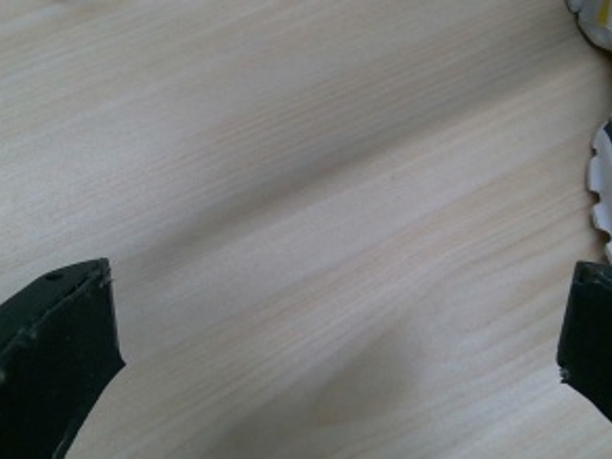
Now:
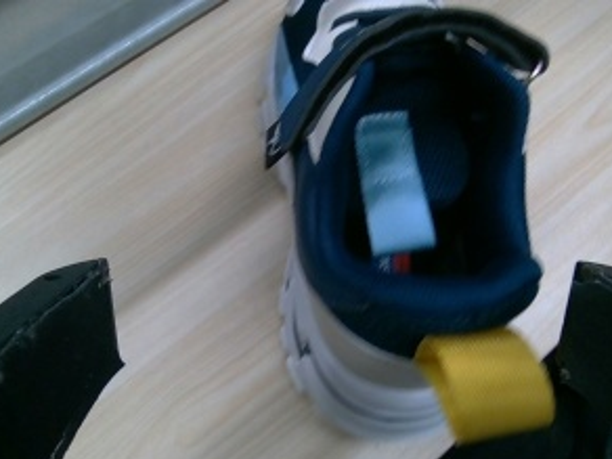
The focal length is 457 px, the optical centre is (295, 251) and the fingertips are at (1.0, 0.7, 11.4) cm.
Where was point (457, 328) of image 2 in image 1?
out of view
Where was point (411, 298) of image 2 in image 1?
out of view
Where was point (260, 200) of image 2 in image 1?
[550, 60]
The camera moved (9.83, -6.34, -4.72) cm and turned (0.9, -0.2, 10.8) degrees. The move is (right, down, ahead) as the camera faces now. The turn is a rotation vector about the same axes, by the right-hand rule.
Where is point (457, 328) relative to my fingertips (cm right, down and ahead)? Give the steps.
In image 1: out of view, so can't triangulate
Depth by eye ≈ 12.0 cm
Right of the camera = (x - centre x) · depth / focal length = (457 - 295) · 12.0 / 457 = 4.3 cm
Down from the camera = (y - centre y) · depth / focal length = (328 - 251) · 12.0 / 457 = 2.0 cm
Offset = (right, down, depth) - fingertips = (4.3, 2.0, 12.0) - (1.0, 0.7, 11.4) = (3.3, 1.3, 0.6) cm
Between the fingers? maybe
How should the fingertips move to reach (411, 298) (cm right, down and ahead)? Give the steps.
In image 1: out of view, so can't triangulate
Depth by eye ≈ 12.1 cm
Right of the camera = (x - centre x) · depth / focal length = (411 - 295) · 12.1 / 457 = 3.1 cm
Down from the camera = (y - centre y) · depth / focal length = (298 - 251) · 12.1 / 457 = 1.2 cm
Offset = (right, down, depth) - fingertips = (3.1, 1.2, 12.1) - (1.0, 0.7, 11.4) = (2.1, 0.5, 0.7) cm
Between the fingers? maybe
